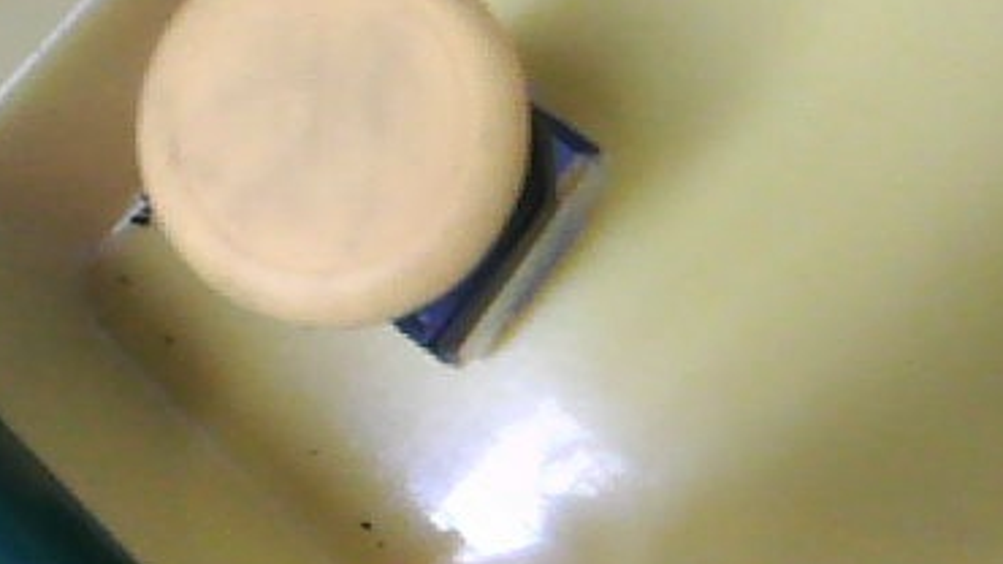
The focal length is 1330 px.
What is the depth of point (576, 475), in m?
0.203
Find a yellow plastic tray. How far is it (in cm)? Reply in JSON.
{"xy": [985, 343], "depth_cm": 19.7}
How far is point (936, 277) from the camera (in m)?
0.198
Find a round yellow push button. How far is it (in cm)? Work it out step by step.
Pixel: (334, 107)
Endpoints: (139, 130), (527, 130)
Size in pixels = 527 - 139 = 388 px
Actual size ≈ 3.8 cm
Depth = focal length · actual size / size in pixels = 1330 · 3.8 / 388 = 13.0 cm
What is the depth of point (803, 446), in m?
0.199
